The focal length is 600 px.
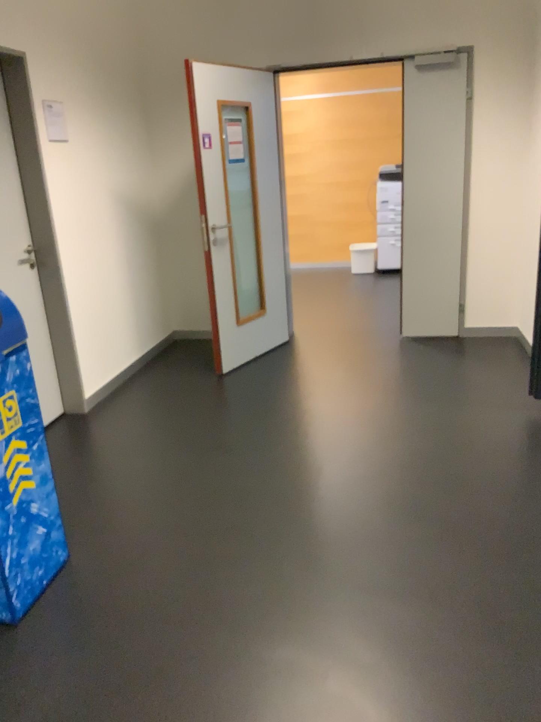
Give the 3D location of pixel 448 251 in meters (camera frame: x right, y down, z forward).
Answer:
(1.35, -0.77, 4.55)

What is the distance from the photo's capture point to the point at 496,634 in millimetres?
1794

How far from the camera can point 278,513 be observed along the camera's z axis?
2506 millimetres

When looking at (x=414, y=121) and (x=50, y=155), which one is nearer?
(x=50, y=155)

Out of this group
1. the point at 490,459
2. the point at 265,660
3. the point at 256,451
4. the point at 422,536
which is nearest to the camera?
the point at 265,660

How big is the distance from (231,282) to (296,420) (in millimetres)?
1308

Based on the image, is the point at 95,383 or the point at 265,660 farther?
the point at 95,383

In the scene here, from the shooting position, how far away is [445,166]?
438 cm

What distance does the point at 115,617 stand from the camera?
6.50 ft

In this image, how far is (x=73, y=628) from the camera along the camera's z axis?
1.95 m

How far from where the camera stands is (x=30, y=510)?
203 centimetres

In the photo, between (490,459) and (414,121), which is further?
(414,121)

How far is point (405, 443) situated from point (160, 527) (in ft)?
4.19

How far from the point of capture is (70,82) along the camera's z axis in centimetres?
355

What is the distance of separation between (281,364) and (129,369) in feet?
3.60

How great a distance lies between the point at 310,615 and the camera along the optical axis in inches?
75.9

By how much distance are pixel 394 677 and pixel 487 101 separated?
3.83m

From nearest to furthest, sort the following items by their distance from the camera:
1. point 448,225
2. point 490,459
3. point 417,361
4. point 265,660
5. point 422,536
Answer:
point 265,660 → point 422,536 → point 490,459 → point 417,361 → point 448,225

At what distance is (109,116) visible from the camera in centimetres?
407

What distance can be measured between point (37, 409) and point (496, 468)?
1942mm

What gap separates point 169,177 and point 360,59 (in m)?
1.71

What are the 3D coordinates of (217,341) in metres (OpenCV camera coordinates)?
(-0.36, -0.08, 4.16)

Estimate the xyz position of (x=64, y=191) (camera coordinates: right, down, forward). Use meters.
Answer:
(-1.18, -0.93, 3.48)
